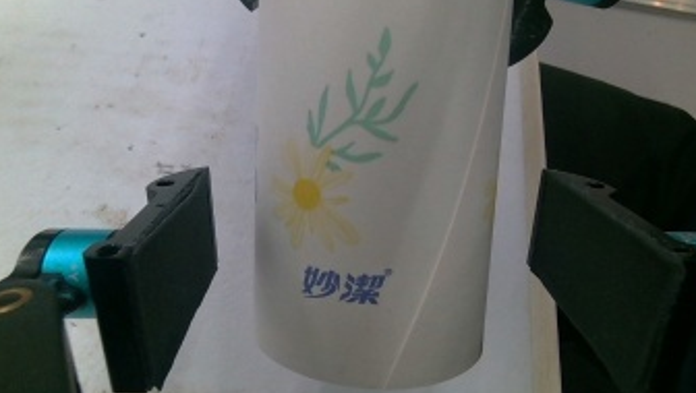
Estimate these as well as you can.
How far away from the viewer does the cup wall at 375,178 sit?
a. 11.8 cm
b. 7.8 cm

b

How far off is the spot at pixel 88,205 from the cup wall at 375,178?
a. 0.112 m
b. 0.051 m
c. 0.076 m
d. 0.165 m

d

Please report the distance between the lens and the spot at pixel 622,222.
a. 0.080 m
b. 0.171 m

a

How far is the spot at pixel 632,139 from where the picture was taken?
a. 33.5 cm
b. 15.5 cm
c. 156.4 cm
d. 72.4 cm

a

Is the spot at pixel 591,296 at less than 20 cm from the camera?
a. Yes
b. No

a

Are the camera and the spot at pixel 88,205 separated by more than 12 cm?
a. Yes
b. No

a

